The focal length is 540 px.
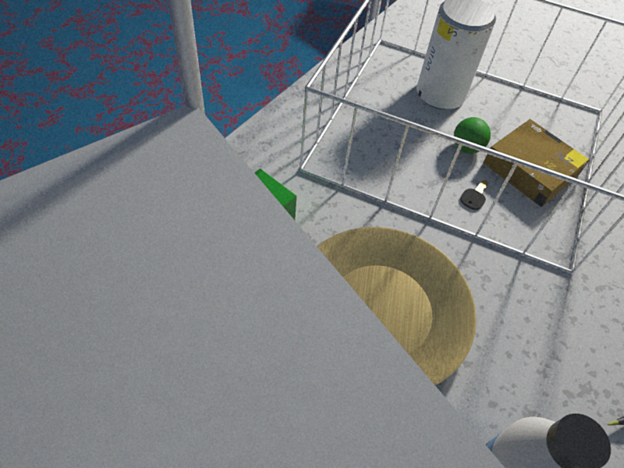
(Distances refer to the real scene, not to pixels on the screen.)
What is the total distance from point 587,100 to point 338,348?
66.5 cm

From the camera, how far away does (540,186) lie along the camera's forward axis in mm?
599

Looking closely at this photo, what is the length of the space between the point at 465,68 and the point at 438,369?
362 mm

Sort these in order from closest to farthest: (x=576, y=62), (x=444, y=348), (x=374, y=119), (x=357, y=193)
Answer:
1. (x=444, y=348)
2. (x=357, y=193)
3. (x=374, y=119)
4. (x=576, y=62)

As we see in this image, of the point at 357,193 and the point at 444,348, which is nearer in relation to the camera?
the point at 444,348

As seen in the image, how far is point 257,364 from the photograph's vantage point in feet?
0.688

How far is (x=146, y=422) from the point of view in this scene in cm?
19.5

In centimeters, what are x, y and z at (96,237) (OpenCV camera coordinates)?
(-9.5, 0.2, 23.8)

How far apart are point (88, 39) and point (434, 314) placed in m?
1.741

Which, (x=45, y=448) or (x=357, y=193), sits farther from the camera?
(x=357, y=193)

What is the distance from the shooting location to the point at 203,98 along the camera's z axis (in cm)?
170.4

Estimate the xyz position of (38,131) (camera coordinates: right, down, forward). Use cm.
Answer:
(-79.9, -30.0, 157.8)

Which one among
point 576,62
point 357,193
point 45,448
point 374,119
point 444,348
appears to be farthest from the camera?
point 576,62

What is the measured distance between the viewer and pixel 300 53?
6.119ft

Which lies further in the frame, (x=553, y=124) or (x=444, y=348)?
(x=553, y=124)

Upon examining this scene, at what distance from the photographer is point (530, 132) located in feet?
2.104

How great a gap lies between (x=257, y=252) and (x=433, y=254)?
34.1 cm

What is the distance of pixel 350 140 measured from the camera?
0.547 metres

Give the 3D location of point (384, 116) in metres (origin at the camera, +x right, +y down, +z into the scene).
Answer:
(0.068, -0.110, 0.505)

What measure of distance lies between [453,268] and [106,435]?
0.408 m

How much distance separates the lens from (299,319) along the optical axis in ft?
0.728

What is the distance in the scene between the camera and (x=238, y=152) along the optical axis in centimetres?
63.0

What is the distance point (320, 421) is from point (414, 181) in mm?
459
